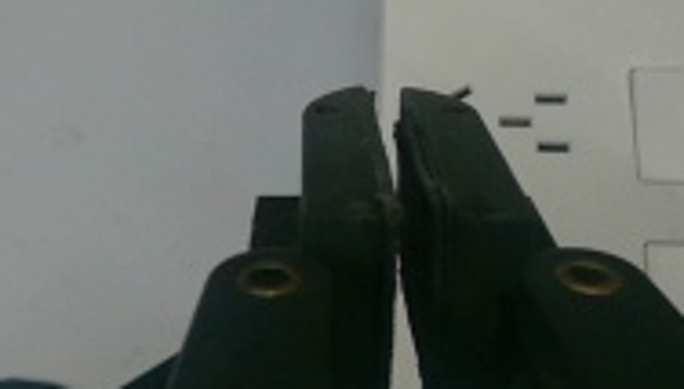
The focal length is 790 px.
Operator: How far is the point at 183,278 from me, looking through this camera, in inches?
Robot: 8.6
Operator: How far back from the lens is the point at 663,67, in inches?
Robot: 7.8
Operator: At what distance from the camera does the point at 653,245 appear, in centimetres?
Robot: 18.8
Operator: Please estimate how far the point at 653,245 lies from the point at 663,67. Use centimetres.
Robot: 4.5
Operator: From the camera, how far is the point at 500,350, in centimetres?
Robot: 7.8
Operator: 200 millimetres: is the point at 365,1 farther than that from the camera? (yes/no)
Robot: Yes
